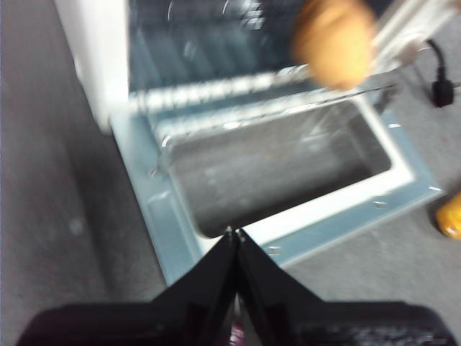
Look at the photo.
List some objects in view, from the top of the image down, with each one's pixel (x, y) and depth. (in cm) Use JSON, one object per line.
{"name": "yellow object", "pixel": [335, 37], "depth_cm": 26.9}
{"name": "black power plug", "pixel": [442, 88], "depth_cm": 44.5}
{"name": "white toaster oven", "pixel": [208, 111], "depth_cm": 30.5}

